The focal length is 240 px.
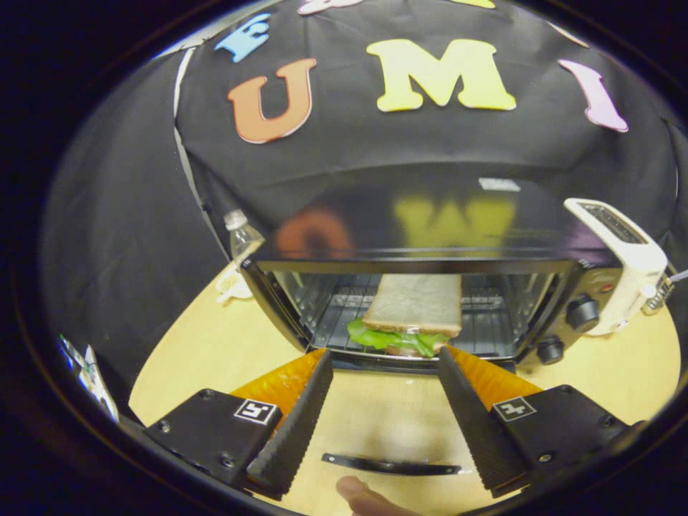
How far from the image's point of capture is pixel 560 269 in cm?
10.6

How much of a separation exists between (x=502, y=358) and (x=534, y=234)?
0.163 metres

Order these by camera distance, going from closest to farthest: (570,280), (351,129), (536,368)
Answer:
(570,280) → (536,368) → (351,129)

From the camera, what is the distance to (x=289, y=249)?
0.676 ft

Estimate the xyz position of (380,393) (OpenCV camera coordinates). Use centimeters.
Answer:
(3.7, 18.4, 23.0)

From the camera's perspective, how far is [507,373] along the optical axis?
3.30 inches

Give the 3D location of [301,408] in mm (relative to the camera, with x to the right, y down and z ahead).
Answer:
(-22, 74, 80)

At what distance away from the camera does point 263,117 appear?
565 millimetres

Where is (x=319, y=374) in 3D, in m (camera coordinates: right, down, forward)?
(-0.016, 0.074, 0.116)

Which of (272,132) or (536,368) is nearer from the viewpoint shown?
(536,368)

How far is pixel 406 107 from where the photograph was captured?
43.6 centimetres

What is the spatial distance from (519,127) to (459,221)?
47.8 cm

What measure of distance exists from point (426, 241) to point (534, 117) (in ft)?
1.824

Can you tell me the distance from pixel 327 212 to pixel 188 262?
2.458 ft

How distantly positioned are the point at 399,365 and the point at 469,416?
178mm

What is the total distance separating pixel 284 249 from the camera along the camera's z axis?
0.683 feet

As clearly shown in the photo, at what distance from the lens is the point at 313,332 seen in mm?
274

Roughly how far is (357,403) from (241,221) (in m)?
0.303

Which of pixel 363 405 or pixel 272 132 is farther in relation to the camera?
pixel 272 132

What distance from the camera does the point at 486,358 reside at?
197 mm

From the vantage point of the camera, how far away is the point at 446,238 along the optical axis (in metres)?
0.160

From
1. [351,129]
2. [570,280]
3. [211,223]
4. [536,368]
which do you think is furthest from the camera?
[211,223]

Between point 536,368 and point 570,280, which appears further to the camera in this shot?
point 536,368
